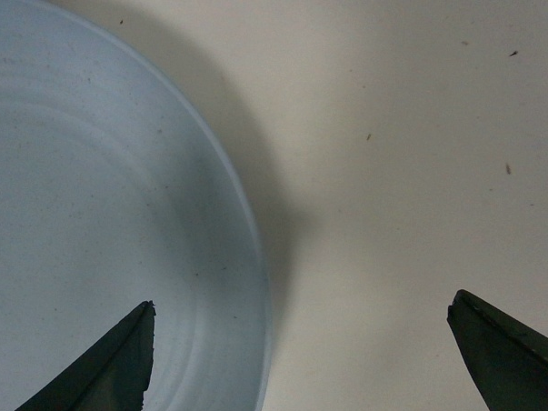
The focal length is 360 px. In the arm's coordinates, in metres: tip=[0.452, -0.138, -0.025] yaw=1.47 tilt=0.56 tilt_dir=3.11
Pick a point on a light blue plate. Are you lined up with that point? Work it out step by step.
Light blue plate: pixel (106, 204)
Spot straight below the gripper: (280, 281)
Offset right in the image ≈ -0.068 m
Offset up in the image ≈ 0.029 m
Image right, in the arm's axes = (cos(yaw), sin(yaw)) = (cos(1.47), sin(1.47)) = (0.101, 0.995)
Image up, in the arm's axes = (-sin(yaw), cos(yaw)) = (-0.995, 0.101)
Move = offset right × image right + offset up × image up = -0.068 × (0.101, 0.995) + 0.029 × (-0.995, 0.101) = (-0.036, -0.065) m
New position = tip + move = (0.452, -0.138) + (-0.036, -0.065) = (0.416, -0.203) m
Length of the move = √((-0.036)² + (-0.065)²) = 0.074 m
Lined up (within 0.02 m)? 0.074 ≥ 0.02, so no
